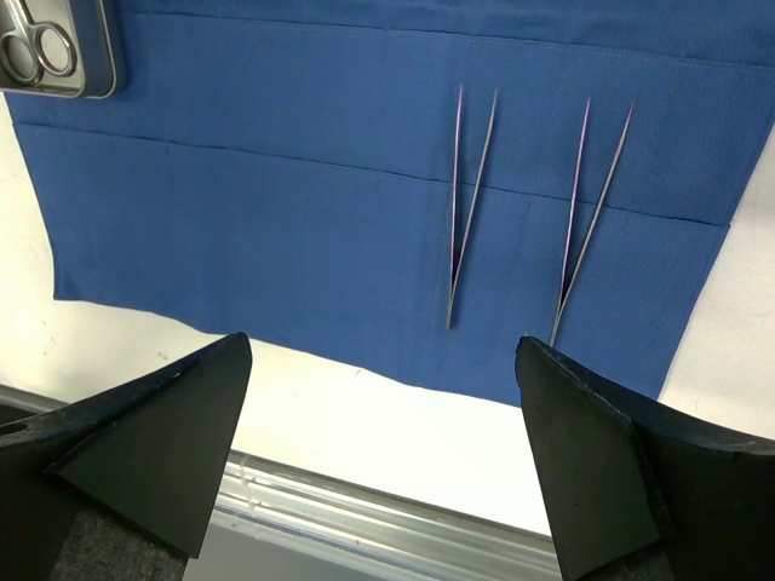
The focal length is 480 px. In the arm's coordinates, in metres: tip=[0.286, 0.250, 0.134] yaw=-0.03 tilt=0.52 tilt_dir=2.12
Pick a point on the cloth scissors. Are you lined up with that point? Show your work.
Cloth scissors: at (28, 33)
Going straight down, the gripper lands at: (456, 229)
Offset right in the picture ≈ -0.254 m
Offset up in the picture ≈ 0.097 m
Picture right, in the arm's axes = (cos(yaw), sin(yaw)) = (cos(-0.03), sin(-0.03)) = (1.000, -0.030)
Picture up, in the arm's axes = (-sin(yaw), cos(yaw)) = (0.030, 1.000)
Move = offset right · picture right + offset up · picture up = -0.254 · (1.000, -0.030) + 0.097 · (0.030, 1.000) = (-0.251, 0.105) m
New position = tip + move = (0.286, 0.250) + (-0.251, 0.105) = (0.035, 0.355) m
Distance to move = √((-0.251)² + 0.105²) = 0.272 m
Lined up (within 0.02 m)? 0.272 ≥ 0.02, so no
